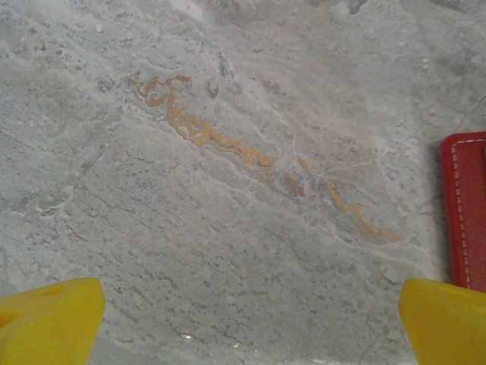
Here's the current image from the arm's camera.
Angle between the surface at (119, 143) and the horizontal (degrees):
0
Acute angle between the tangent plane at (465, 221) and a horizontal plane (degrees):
4
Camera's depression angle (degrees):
81
